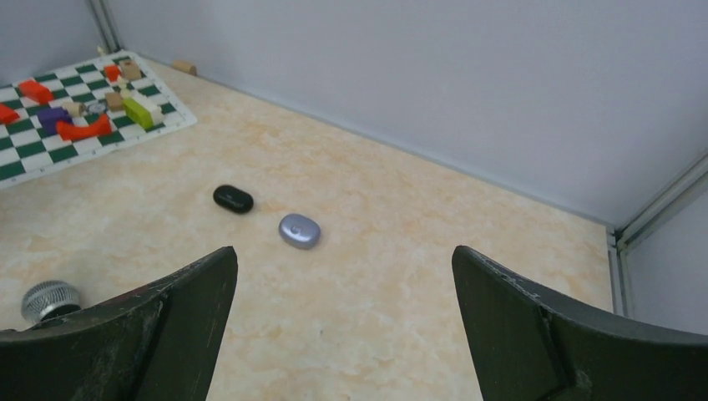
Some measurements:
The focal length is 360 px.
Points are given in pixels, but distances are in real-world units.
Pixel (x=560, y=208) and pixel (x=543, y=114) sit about 19.5 centimetres from each other.
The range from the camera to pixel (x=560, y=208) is 68.4 centimetres.
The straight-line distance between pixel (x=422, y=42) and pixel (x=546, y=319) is 60.6 centimetres.
